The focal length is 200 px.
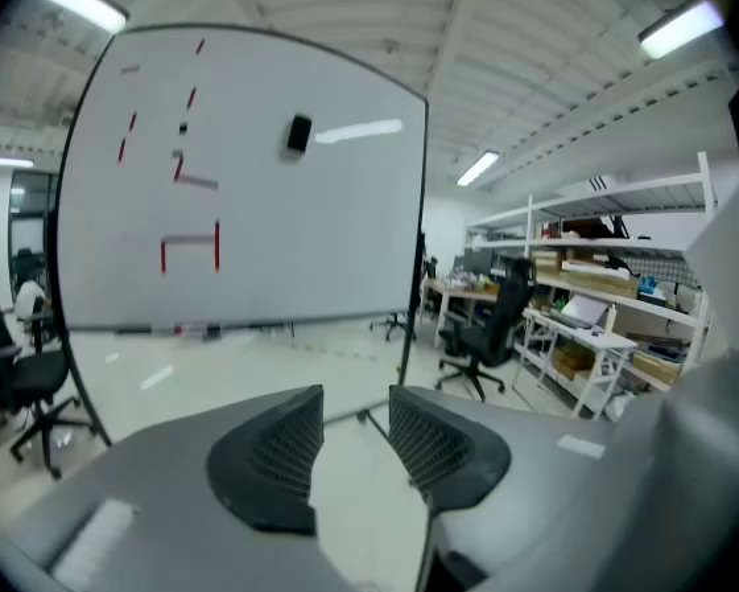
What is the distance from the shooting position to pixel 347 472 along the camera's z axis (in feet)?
2.887

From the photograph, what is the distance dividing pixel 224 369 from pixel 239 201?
1.794 meters

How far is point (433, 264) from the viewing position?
3282mm

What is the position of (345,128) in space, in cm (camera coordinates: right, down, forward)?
(-6.9, -51.0, 49.5)

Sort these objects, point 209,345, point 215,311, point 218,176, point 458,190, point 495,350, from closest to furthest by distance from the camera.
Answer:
1. point 218,176
2. point 215,311
3. point 495,350
4. point 209,345
5. point 458,190

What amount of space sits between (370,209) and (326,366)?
64.85 inches

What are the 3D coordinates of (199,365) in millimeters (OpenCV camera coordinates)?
(-1626, 685, 1497)

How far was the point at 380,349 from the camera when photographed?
7.504 ft

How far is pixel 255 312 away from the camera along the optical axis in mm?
502

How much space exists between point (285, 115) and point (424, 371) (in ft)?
6.960

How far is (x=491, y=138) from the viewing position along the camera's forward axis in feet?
7.139

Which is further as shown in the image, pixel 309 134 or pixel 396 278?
pixel 396 278

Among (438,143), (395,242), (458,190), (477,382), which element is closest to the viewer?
(395,242)

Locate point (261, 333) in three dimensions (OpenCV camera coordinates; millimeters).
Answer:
(-1338, 478, 2267)

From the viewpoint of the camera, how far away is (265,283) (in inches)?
19.74

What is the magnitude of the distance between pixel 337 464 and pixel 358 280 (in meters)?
1.044

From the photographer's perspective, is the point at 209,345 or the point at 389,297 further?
the point at 209,345

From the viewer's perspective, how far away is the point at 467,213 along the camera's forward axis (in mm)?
3937

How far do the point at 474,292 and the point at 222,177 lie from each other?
2.575 metres

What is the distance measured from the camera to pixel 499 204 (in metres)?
3.856

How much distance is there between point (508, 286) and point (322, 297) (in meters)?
1.247

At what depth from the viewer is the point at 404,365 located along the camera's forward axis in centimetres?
87.2

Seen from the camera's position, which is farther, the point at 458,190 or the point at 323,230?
the point at 458,190
